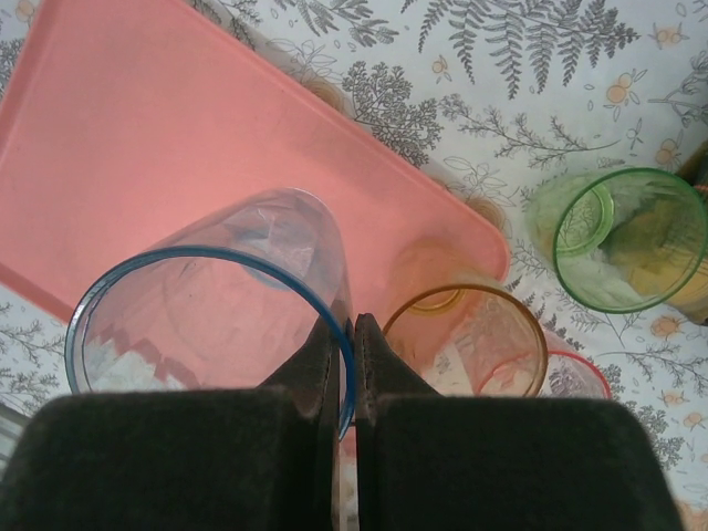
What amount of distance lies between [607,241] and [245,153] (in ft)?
0.906

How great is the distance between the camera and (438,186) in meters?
0.311

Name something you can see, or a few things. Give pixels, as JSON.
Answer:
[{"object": "blue-rimmed glass", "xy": [210, 299]}]

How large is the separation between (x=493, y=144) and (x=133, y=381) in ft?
0.901

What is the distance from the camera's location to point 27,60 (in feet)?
1.019

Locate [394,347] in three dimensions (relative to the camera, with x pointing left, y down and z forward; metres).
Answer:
(-0.031, 0.069, 0.357)

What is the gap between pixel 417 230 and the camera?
0.333 m

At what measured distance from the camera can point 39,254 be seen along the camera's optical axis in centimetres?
35.7

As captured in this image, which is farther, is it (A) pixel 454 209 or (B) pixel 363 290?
(B) pixel 363 290

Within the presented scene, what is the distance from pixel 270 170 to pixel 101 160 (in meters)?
0.132

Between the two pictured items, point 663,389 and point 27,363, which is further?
point 27,363

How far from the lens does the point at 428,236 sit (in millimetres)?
333

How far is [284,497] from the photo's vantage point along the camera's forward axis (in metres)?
0.038

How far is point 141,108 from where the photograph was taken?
319mm

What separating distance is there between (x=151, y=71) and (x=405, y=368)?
0.315 m

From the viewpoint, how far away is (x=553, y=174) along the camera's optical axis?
31.8 centimetres

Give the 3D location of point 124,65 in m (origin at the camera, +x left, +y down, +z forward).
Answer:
(0.168, -0.143, 0.312)

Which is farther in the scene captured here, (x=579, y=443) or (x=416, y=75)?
(x=416, y=75)
